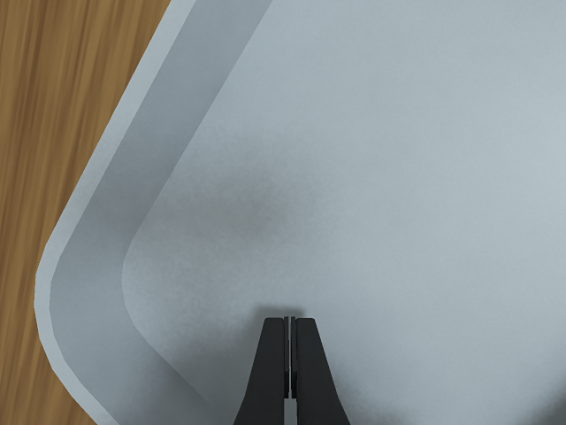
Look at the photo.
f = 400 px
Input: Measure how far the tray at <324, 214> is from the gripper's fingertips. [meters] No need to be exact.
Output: 0.04 metres
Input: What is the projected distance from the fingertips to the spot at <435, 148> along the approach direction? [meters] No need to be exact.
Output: 0.02 metres
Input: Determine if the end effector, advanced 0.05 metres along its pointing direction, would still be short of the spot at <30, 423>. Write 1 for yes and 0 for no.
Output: 0
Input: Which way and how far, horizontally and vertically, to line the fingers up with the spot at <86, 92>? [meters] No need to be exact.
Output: 0.09 metres to the left / 0.06 metres up
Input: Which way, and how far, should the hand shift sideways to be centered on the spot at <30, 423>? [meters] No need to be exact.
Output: 0.13 metres to the left
